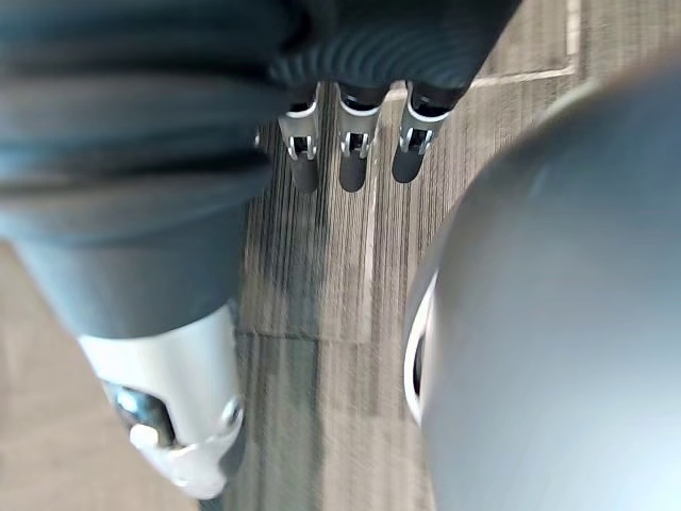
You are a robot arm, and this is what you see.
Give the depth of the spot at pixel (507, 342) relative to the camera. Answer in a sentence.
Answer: I'd say 4.4 in.
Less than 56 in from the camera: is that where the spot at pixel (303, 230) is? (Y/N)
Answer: Y
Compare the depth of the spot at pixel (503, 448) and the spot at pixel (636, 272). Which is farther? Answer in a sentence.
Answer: The spot at pixel (503, 448) is further away.
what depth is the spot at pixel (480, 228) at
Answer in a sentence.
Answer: I'd estimate 5.4 in.
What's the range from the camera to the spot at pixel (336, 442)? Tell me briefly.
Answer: Close to 22.1 in.
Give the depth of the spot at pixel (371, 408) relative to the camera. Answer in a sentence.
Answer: It's about 21.7 in away.
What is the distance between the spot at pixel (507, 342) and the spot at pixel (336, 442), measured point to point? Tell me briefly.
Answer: About 20.9 in apart.
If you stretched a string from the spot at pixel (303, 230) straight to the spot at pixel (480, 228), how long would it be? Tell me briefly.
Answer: ~20.5 in
